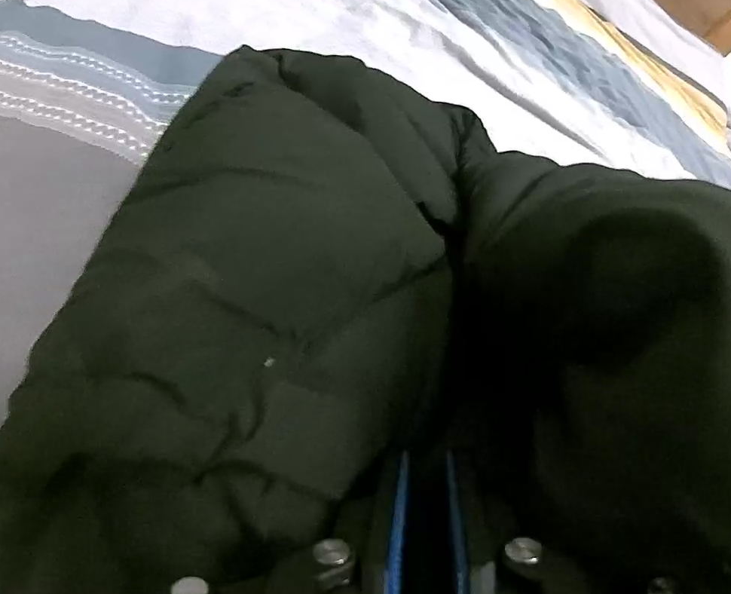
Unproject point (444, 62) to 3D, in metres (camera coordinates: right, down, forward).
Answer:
(0.065, -0.215, 0.384)

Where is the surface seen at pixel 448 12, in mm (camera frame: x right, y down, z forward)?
(85, -337, 468)

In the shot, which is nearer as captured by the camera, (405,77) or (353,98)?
(353,98)

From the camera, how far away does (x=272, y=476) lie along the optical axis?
0.106m

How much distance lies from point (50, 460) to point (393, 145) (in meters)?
0.153

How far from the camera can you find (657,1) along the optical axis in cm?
100.5

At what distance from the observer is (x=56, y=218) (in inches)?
7.18

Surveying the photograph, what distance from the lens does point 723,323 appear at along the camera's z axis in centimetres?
7.2

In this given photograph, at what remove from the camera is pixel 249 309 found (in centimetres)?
11.7

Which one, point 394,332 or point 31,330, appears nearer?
point 394,332

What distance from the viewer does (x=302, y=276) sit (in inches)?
4.88

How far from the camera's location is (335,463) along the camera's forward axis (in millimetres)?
111

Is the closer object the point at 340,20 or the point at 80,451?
the point at 80,451

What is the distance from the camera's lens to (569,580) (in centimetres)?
6.8

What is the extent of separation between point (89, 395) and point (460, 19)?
0.543m

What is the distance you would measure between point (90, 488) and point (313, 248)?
3.37 inches

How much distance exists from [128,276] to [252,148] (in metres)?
0.054

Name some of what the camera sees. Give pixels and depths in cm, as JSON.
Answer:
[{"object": "dark puffer jacket", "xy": [252, 316], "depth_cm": 11.7}]
